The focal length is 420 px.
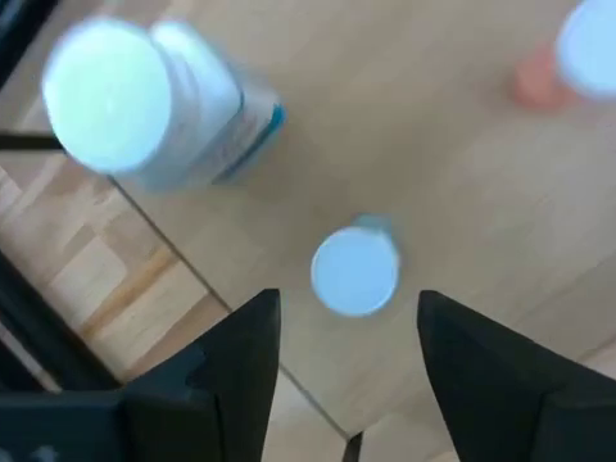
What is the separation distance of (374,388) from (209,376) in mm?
161

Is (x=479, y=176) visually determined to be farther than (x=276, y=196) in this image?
No

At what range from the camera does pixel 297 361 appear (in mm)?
211

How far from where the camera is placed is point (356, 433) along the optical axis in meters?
0.21

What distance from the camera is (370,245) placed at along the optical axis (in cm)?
12.8

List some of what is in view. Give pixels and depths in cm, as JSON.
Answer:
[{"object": "pink bottle", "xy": [599, 58], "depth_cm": 10.7}, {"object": "bigger white-capped bottle", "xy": [149, 104], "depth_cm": 11.0}, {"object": "small pale-capped bottle", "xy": [356, 268], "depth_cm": 13.0}]

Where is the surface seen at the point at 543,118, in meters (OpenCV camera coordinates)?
(0.096, -0.046, 0.167)

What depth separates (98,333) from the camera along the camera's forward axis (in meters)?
0.29

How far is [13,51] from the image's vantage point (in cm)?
25.6

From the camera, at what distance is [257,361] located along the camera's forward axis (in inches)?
3.07

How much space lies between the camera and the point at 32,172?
27.7 cm

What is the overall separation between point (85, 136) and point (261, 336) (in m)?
0.08

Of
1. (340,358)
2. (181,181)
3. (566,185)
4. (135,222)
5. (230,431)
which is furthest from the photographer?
(135,222)

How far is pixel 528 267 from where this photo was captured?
17.9 cm

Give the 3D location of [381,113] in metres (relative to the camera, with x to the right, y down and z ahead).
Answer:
(0.032, -0.051, 0.180)

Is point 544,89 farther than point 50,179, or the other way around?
point 50,179

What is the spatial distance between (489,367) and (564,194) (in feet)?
0.43

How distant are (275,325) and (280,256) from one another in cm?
11.1
